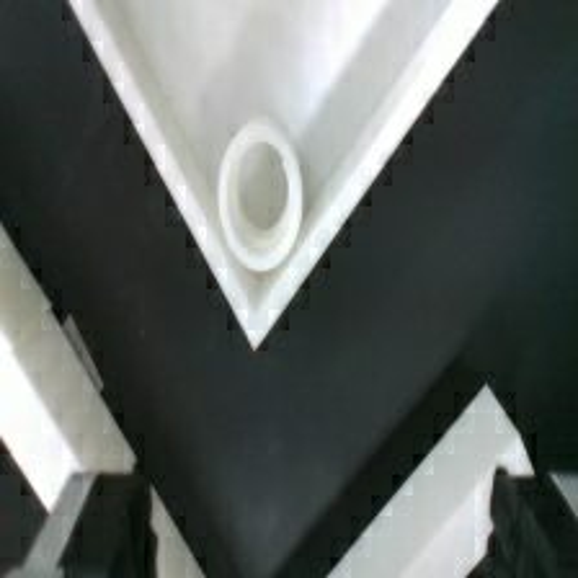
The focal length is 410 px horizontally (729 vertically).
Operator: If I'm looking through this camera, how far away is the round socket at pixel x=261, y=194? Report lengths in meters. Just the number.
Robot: 0.189
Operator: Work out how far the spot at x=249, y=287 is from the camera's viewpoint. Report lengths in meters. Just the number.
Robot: 0.177
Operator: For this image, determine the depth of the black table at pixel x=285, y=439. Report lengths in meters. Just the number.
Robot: 0.209
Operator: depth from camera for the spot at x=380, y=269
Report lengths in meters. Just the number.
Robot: 0.197
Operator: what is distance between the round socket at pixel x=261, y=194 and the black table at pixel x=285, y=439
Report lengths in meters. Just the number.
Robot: 0.072
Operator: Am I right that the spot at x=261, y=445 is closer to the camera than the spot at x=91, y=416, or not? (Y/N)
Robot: N.
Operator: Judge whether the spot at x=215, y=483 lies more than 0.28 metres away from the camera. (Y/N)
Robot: N.
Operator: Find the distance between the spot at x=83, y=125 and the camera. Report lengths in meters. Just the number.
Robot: 0.181
